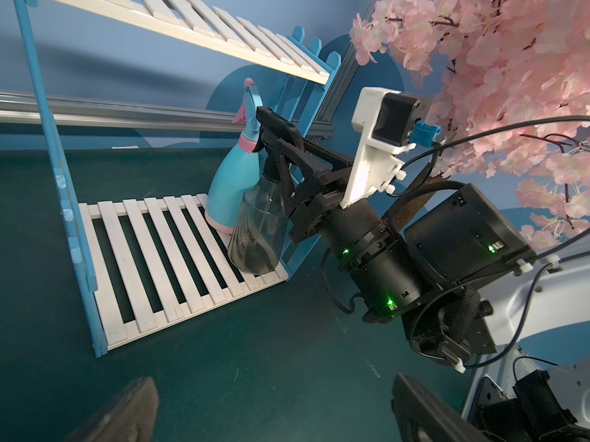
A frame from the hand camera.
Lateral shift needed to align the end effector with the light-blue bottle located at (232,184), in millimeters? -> About 64 millimetres to the left, I think.
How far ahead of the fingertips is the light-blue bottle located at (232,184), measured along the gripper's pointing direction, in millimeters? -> It's 302 millimetres.
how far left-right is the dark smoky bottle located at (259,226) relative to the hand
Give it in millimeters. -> From here, 21 millimetres to the left.
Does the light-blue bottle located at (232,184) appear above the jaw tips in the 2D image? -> Yes.
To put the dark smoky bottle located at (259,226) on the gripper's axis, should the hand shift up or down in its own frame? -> Move the gripper down.
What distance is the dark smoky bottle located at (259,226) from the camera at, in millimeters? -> Somewhere near 335 millimetres.
